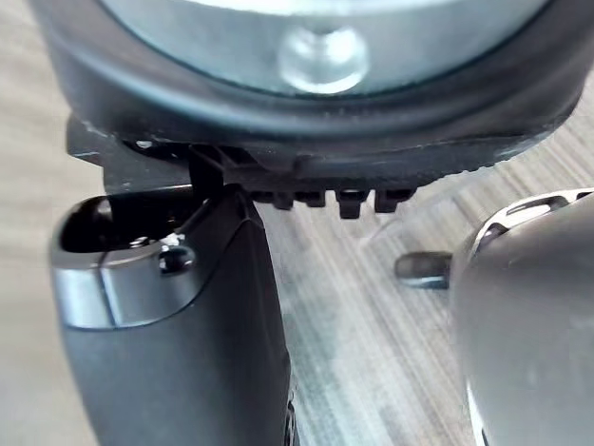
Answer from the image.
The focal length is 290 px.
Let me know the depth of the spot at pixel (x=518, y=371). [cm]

~9.9 centimetres

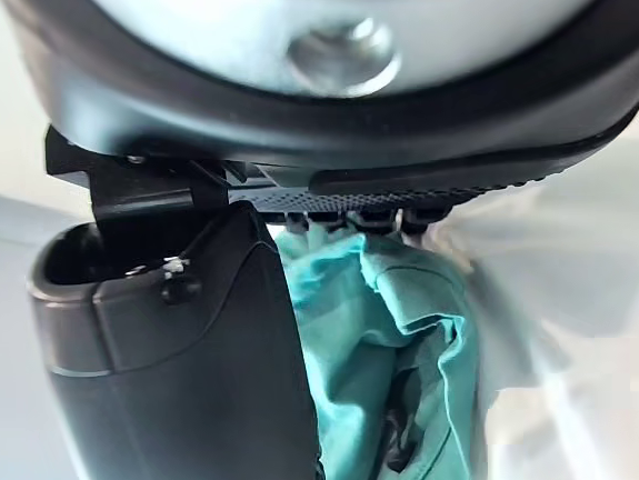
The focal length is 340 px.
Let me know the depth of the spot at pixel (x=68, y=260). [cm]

~6.2 centimetres

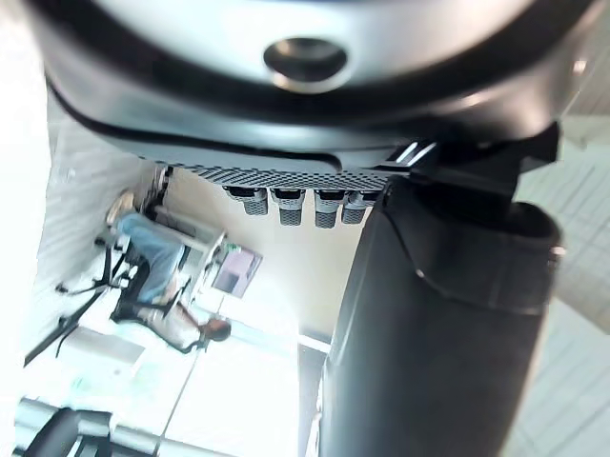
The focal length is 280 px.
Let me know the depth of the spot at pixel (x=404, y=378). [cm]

~6.1 centimetres

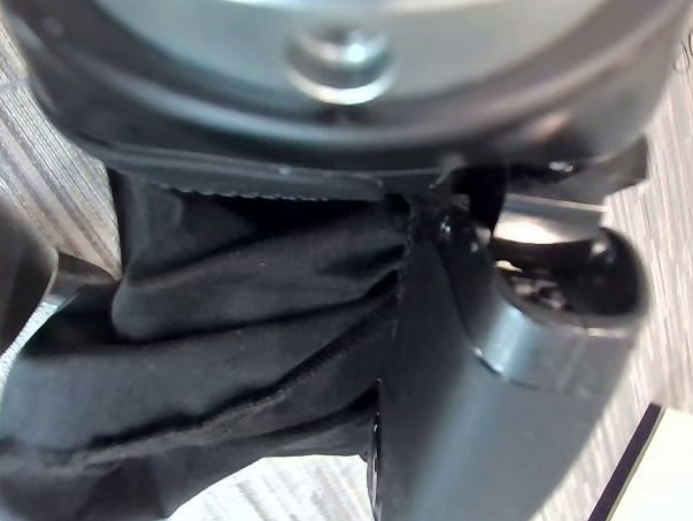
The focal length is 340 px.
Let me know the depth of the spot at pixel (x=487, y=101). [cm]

~4.6 centimetres

